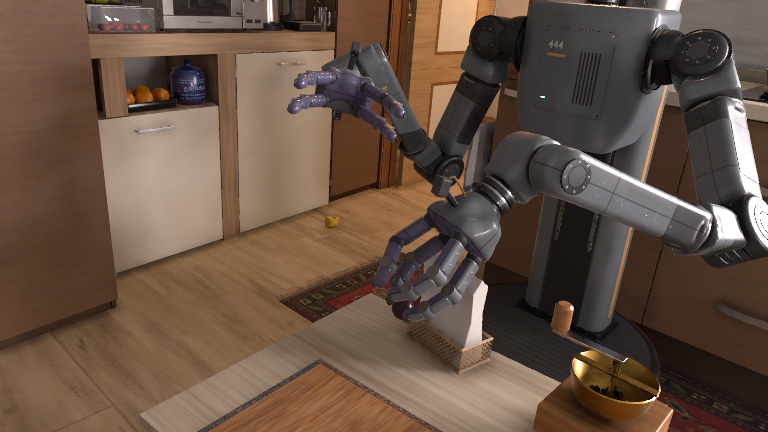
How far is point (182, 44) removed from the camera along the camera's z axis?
2.17 m

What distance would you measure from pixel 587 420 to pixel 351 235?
7.039ft

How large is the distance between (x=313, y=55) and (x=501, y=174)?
2.11m

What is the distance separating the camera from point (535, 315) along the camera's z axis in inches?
65.38

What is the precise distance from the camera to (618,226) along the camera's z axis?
1.45 m

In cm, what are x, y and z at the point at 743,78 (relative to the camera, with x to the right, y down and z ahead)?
(127.7, -48.9, 203.3)

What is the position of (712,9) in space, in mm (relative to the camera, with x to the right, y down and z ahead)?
(1184, -744, 2063)

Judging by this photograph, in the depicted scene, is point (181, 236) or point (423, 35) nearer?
point (181, 236)

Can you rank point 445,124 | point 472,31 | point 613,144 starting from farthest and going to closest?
point 445,124 > point 472,31 > point 613,144

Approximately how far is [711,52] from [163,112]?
1843 mm

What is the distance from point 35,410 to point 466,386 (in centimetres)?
127.7

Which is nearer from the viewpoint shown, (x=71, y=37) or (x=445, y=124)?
(x=445, y=124)

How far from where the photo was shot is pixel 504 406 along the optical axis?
0.82 m

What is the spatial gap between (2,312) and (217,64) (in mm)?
1185

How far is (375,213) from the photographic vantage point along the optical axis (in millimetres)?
3061

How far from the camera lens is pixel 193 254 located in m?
2.46

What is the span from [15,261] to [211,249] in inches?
34.95

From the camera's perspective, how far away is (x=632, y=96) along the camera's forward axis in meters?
1.18

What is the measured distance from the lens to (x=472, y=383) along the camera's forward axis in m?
0.87

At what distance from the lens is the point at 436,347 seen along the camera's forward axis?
0.92m

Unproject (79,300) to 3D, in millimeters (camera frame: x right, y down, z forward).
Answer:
(-1001, 278, 1881)

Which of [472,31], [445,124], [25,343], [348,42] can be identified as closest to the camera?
[472,31]

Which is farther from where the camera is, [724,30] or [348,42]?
[348,42]
